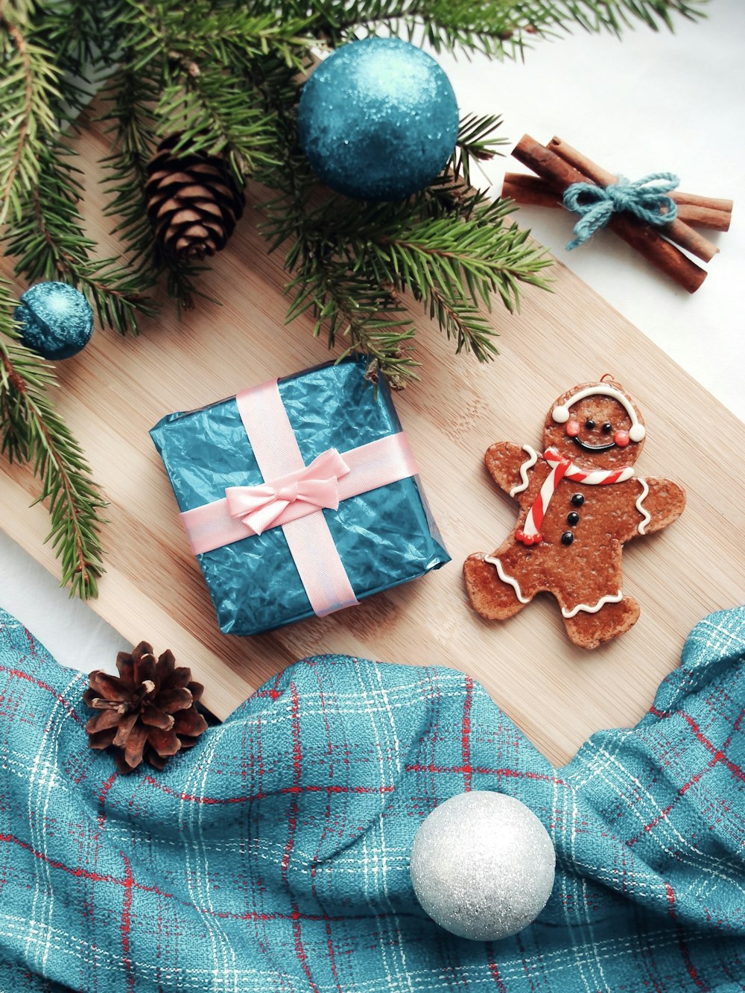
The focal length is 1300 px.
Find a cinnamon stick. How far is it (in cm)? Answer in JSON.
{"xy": [553, 199], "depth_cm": 52.9}
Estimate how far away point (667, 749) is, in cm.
51.0
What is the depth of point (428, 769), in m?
0.514
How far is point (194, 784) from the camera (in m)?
0.507
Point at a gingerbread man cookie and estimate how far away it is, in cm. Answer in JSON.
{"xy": [574, 515], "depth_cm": 51.8}
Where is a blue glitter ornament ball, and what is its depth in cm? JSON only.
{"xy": [378, 119], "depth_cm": 41.8}
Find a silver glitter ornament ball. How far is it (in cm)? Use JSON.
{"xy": [482, 866], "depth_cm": 45.7}
